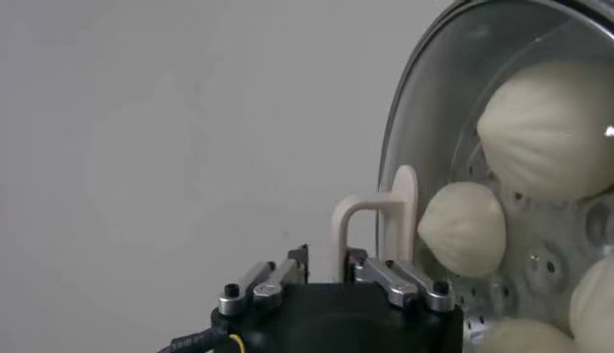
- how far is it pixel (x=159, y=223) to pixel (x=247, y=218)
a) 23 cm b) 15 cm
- b)
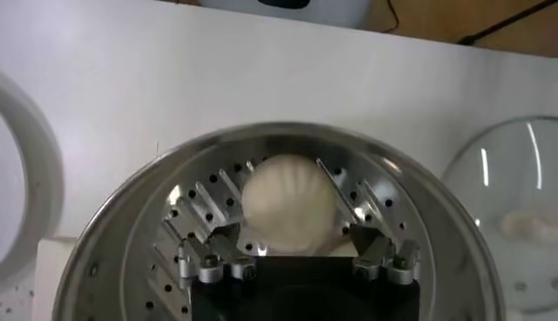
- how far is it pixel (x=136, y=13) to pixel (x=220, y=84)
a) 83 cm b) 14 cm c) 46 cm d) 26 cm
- b)
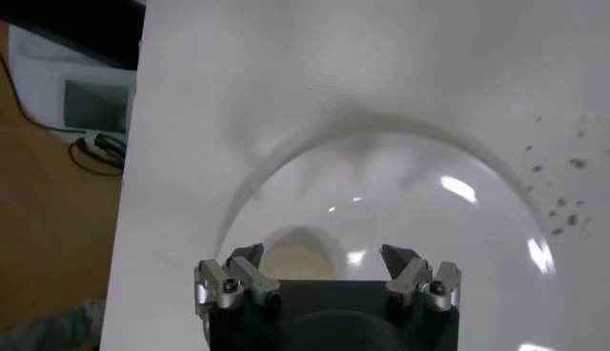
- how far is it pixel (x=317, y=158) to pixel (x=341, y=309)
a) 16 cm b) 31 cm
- a)
